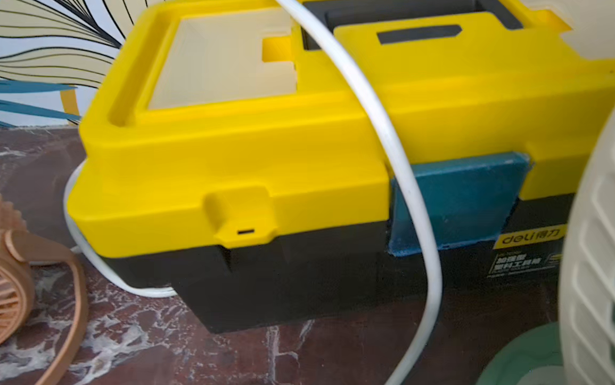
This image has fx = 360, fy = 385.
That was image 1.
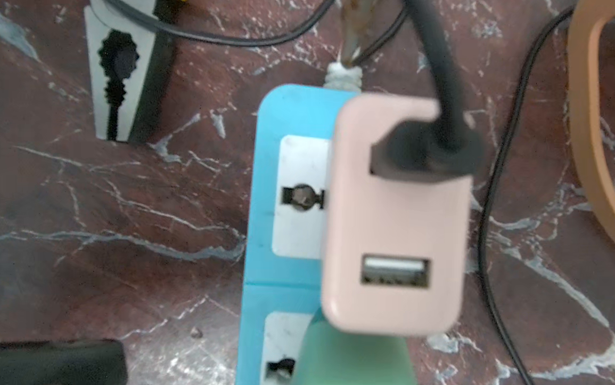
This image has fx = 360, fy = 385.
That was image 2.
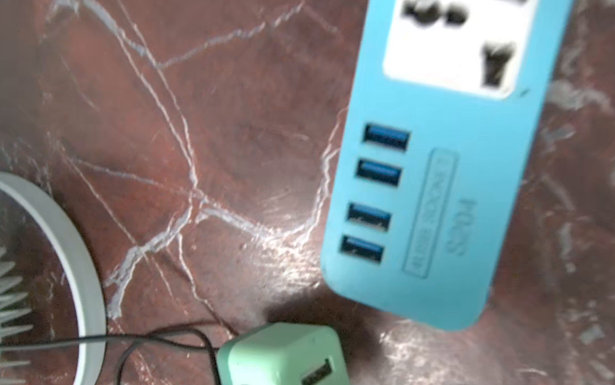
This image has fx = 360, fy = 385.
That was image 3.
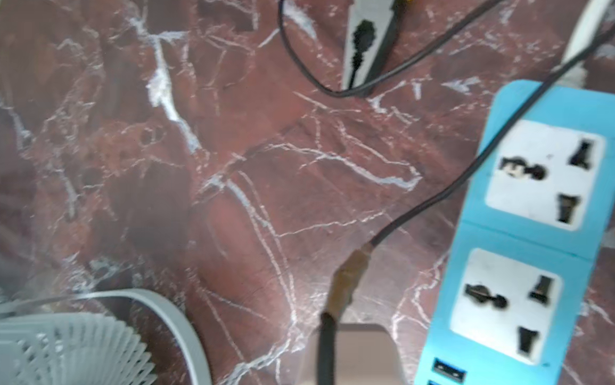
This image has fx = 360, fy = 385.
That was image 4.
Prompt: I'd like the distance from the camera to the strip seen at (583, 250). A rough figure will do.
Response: 12 cm.

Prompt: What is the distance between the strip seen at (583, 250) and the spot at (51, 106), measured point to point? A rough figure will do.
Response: 39 cm.

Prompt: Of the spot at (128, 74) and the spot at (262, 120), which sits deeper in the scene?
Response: The spot at (128, 74).

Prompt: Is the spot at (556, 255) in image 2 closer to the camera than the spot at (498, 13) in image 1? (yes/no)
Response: Yes.

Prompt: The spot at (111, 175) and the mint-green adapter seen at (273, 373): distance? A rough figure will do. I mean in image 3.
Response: 12 cm.

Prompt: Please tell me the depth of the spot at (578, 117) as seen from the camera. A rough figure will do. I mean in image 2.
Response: 13 cm.

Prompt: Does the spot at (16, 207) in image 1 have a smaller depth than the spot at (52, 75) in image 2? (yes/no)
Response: No.

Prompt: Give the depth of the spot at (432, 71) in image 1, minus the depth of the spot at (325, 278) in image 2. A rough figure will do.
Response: 10 cm.

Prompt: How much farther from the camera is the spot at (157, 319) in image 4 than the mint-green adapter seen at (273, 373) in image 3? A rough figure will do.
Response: 16 cm.

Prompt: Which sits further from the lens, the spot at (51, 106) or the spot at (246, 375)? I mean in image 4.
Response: The spot at (51, 106).

